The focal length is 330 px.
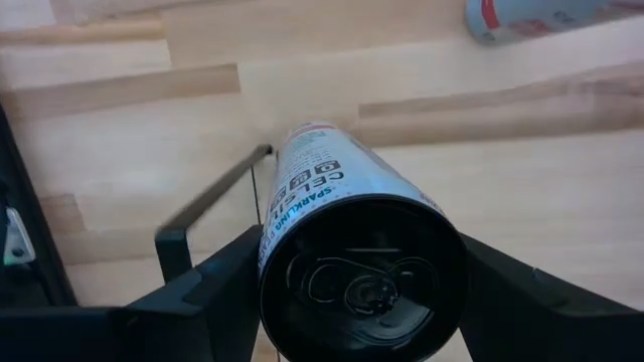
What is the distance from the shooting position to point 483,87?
0.897ft

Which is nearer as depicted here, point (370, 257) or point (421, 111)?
point (370, 257)

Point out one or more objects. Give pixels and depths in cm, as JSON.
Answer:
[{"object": "tall slim can", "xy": [346, 226], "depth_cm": 8.4}]

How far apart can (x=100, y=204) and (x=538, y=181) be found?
14.78 inches

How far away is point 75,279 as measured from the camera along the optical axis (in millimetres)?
320

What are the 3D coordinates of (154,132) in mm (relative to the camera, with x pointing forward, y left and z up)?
(281, 148, 45)

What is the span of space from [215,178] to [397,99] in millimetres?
174

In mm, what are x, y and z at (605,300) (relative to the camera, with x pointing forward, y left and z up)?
(61, -53, -22)

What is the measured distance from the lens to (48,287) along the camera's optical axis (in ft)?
0.98

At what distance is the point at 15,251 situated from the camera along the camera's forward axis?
0.921ft

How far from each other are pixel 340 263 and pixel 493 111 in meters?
0.25

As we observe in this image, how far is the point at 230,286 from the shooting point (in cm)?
6.8

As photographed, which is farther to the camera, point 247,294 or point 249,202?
point 249,202

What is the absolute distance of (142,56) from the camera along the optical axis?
0.26 meters

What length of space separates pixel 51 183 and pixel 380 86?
1.006ft

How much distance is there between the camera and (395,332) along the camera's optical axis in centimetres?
8.9

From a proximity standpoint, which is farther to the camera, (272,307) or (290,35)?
(290,35)

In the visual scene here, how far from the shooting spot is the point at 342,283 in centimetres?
8.6
